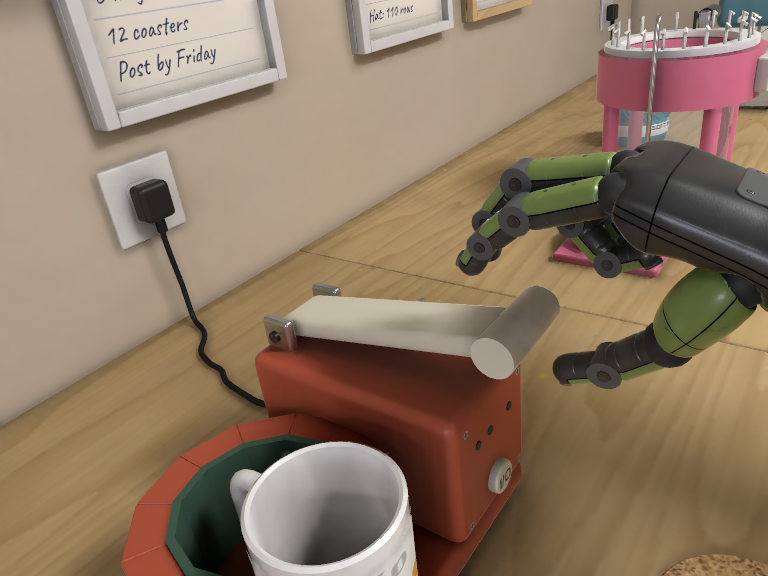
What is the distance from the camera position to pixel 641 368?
0.922 feet

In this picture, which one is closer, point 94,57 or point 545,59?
point 94,57

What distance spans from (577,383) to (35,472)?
45.3 centimetres

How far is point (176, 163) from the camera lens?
68.1 centimetres

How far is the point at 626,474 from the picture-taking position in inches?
17.20

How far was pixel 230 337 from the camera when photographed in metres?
0.67

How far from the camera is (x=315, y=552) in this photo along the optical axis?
1.151 feet

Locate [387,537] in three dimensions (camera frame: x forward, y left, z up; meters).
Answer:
(0.267, -0.002, -0.109)

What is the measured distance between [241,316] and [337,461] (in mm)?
412

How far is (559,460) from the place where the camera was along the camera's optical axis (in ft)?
1.50

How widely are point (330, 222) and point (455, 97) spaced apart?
39.8 cm

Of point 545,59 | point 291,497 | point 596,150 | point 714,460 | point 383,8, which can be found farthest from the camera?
point 545,59

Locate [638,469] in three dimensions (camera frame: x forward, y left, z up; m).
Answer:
(0.440, -0.183, -0.131)

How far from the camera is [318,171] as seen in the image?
870 millimetres

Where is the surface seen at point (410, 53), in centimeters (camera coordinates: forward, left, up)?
(99.3, -4.3, 38.2)

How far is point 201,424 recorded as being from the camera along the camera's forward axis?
1.783ft

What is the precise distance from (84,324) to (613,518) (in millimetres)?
526

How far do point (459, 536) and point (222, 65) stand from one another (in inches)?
22.21

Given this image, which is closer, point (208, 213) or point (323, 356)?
point (323, 356)

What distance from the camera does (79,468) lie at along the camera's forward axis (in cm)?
51.1

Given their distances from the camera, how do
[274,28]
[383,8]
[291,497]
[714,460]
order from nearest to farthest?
[291,497] → [714,460] → [274,28] → [383,8]

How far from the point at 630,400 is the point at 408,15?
2.302 ft

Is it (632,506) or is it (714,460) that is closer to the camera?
(632,506)
